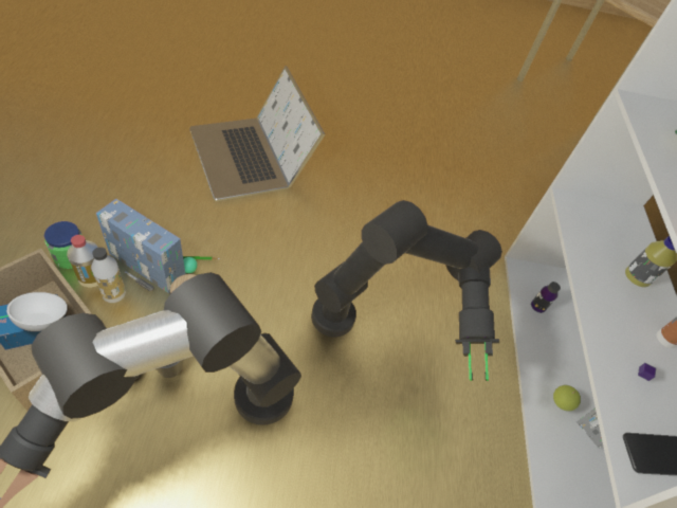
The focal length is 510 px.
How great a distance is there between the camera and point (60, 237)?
1.254 m

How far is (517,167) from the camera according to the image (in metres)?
1.850

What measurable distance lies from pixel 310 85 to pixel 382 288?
96.3 cm

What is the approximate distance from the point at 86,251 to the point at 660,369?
4.218ft

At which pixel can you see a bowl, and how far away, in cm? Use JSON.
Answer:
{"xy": [36, 310], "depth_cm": 115.5}

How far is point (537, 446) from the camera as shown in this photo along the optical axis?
1.195m

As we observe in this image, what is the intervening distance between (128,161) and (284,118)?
506 mm

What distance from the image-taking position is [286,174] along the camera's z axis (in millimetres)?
1617

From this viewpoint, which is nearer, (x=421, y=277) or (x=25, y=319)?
(x=25, y=319)

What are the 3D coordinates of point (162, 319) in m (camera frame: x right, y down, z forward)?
(-0.258, 0.095, 0.746)

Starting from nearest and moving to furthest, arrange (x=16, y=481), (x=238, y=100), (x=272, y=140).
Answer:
(x=16, y=481) → (x=272, y=140) → (x=238, y=100)

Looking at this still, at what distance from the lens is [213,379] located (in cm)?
119.1

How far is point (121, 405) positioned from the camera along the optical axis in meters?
1.124

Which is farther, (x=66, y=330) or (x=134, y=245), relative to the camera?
(x=134, y=245)

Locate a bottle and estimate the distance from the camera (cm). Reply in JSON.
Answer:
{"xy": [83, 259], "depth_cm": 121.4}

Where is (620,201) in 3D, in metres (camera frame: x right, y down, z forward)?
(0.736, -0.137, 1.328)

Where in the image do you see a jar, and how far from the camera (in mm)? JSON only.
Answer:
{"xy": [60, 241], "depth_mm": 1247}

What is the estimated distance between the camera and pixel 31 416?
0.718m

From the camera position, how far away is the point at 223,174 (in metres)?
1.595

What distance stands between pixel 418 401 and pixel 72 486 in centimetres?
76.3
